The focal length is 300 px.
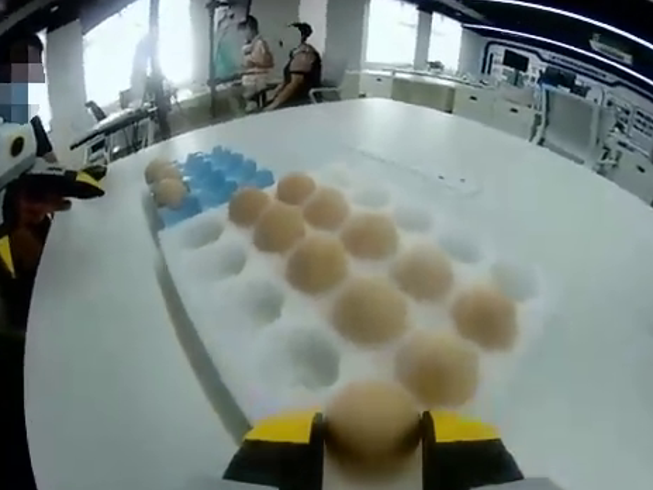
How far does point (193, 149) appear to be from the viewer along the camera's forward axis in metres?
0.602

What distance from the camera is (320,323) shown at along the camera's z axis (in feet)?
0.555

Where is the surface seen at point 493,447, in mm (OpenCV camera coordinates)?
(46, 58, 60)

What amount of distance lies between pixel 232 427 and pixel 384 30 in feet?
20.596

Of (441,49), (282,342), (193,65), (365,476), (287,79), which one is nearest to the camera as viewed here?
(365,476)

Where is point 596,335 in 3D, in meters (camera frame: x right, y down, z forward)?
(0.234, 0.075, 0.170)

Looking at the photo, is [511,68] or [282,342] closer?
[282,342]

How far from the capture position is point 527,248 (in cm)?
27.6

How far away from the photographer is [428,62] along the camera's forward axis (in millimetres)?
5040

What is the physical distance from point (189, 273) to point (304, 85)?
7.430 feet

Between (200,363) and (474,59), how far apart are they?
799.7cm

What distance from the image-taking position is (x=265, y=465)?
2.44 inches

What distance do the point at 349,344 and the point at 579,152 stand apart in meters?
1.928

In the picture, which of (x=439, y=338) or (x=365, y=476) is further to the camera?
(x=439, y=338)

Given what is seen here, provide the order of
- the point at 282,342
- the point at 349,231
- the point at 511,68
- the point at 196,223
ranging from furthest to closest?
the point at 511,68 > the point at 196,223 > the point at 349,231 > the point at 282,342

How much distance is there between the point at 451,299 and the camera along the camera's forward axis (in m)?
0.176

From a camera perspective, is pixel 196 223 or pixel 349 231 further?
pixel 196 223

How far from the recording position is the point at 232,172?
1.221ft

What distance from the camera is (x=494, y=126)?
2170mm

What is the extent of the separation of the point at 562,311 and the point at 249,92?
8.059 feet

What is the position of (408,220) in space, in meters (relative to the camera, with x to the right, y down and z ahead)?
(0.074, -0.023, 0.261)

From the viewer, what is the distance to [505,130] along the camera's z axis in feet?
6.870

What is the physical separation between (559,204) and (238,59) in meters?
2.148
